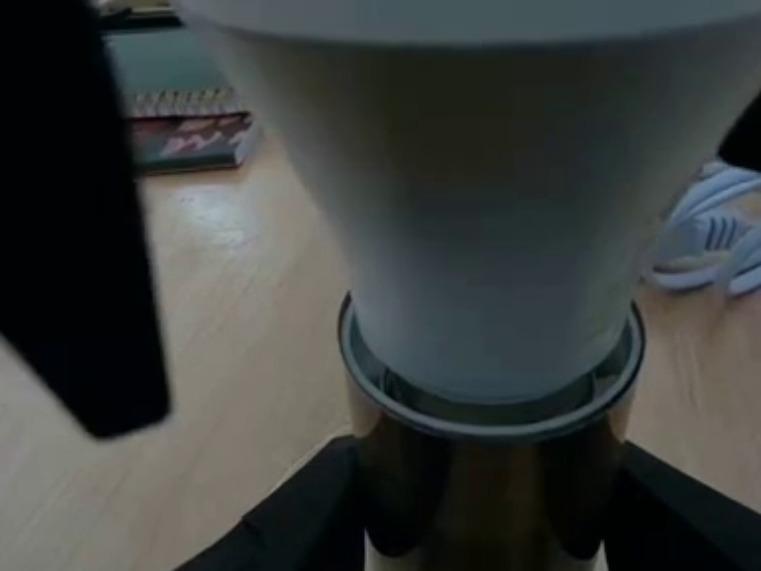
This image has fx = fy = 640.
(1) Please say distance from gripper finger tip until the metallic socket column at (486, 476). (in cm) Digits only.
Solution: 3.3
